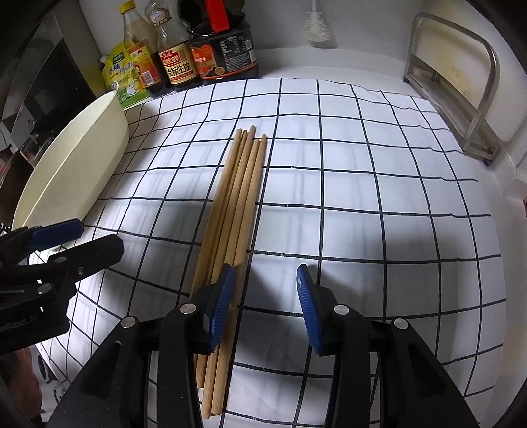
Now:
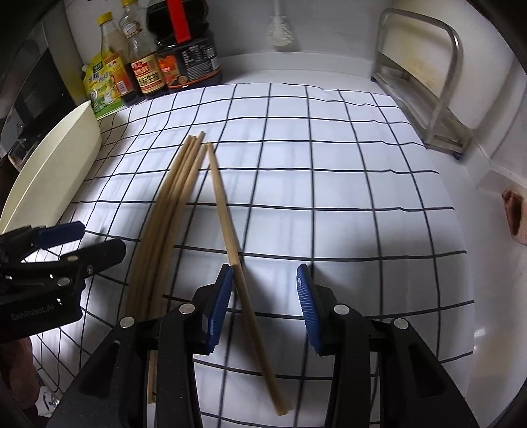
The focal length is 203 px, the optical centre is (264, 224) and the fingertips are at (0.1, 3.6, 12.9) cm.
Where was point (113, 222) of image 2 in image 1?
[156, 222]
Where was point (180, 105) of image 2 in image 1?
[221, 97]
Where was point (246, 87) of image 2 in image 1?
[290, 82]
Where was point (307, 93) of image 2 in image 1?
[353, 92]
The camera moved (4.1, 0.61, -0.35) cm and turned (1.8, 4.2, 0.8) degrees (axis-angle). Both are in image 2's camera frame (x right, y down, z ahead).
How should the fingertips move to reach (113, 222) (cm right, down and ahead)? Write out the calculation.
Same point in image 1: (156, 222)
Lens distortion: too large to triangulate
Estimated depth: about 15.9 cm
Right of the camera: about -14.9 cm
Down from the camera: about -0.2 cm
Offset = (right, down, depth) - fingertips = (-14.9, -0.2, 15.9) - (0.1, 3.6, 12.9) = (-15.0, -3.8, 3.0) cm
Between the fingers? no
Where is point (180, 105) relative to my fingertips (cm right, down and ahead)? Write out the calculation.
Same point in image 1: (221, 97)
Lens distortion: too large to triangulate
Estimated depth: about 23.1 cm
Right of the camera: about -11.8 cm
Down from the camera: about -16.7 cm
Offset = (right, down, depth) - fingertips = (-11.8, -16.7, 23.1) - (0.1, 3.6, 12.9) = (-11.9, -20.3, 10.2) cm
Between the fingers? no
